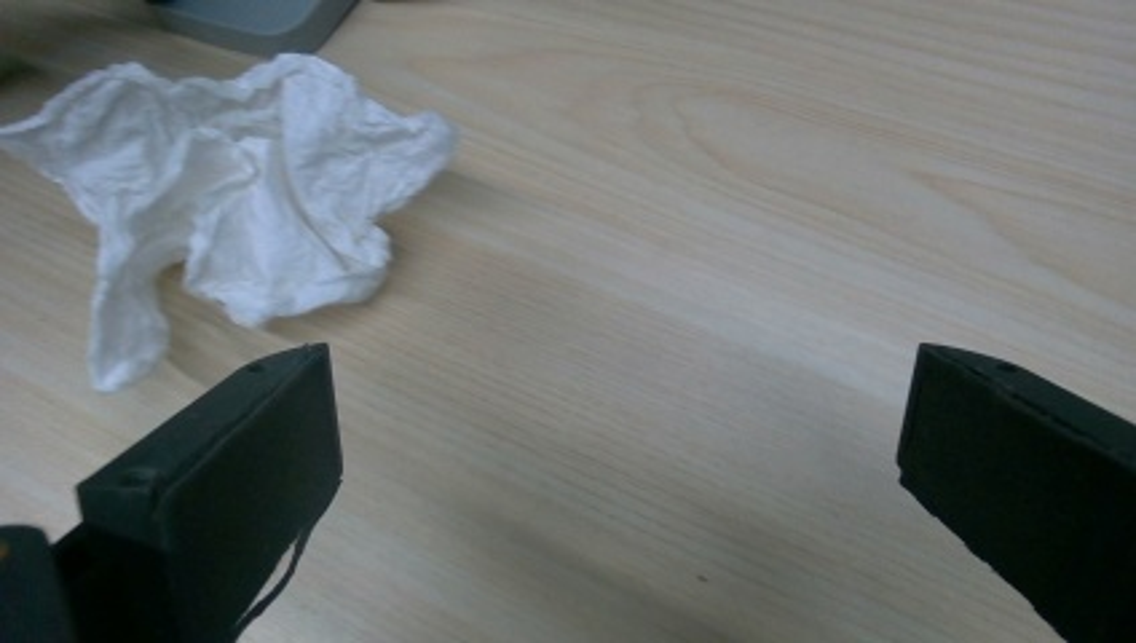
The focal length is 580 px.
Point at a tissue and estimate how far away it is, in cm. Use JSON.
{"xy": [242, 202], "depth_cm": 14.0}
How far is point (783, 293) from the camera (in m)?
0.146
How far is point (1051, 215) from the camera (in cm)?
15.3
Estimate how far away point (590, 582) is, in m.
0.119
